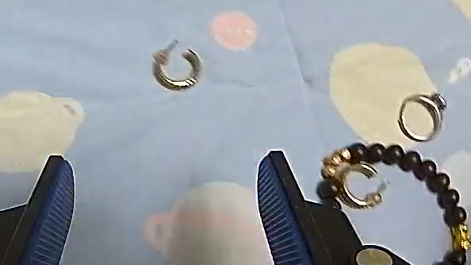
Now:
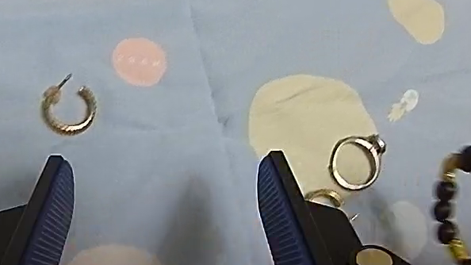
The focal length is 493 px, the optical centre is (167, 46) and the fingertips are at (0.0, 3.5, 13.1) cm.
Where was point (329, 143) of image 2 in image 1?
[398, 101]
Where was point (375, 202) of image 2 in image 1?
[438, 152]
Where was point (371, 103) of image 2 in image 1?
[431, 68]
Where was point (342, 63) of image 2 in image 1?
[405, 34]
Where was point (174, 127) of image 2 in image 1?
[267, 84]
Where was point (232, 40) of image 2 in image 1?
[312, 14]
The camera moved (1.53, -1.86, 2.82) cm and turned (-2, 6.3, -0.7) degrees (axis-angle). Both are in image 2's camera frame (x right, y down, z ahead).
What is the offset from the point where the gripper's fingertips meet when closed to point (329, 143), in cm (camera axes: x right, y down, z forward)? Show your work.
In image 1: (398, 101)
Lens distortion: significant, but it mostly cancels in the depth
With the camera's turn undone = (398, 101) rotated by (2, -6.3, 0.7) degrees = (334, 84)
Parallax in y = 84 − 143 = -59 px
Pixels from centre = 84 − 46 = 38 px
Depth = (focal length × move down − pixels from centre × move ahead) / parallax = (493 × (-1.86) − 38 × 2.82) / (-59) = (-916.98 − 107.16) / (-59) = -1024.14 / (-59) = 17.4 cm
Right of the camera ≈ 6.0 cm
Down from the camera ≈ 3.6 cm
Offset = (right, down, depth) − fingertips = (6.0, 3.6, 17.4) − (0.0, 3.5, 13.1) = (6.0, 0.1, 4.3) cm
Between the fingers? no
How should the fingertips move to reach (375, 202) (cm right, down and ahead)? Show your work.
In image 1: (438, 152)
Lens distortion: significant, but it mostly cancels in the depth
With the camera's turn undone = (438, 152) rotated by (2, -6.3, 0.7) degrees = (369, 132)
Parallax in y = 132 − 202 = -70 px
Pixels from centre = 132 − 46 = 86 px
Depth = (focal length × move down − pixels from centre × move ahead) / parallax = (493 × (-1.86) − 86 × 2.82) / (-70) = (-916.98 − 242.52) / (-70) = -1159.5 / (-70) = 16.6 cm
Right of the camera ≈ 7.8 cm
Down from the camera ≈ 5.8 cm
Offset = (right, down, depth) − fingertips = (7.8, 5.8, 16.6) − (0.0, 3.5, 13.1) = (7.8, 2.3, 3.5) cm
Between the fingers? no
